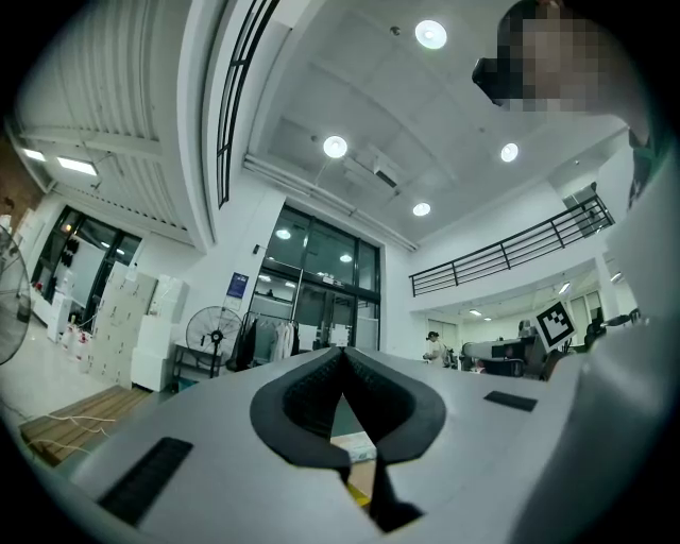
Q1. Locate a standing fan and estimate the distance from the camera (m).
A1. (216,327), 1.9 metres

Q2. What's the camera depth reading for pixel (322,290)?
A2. 4.3 metres.

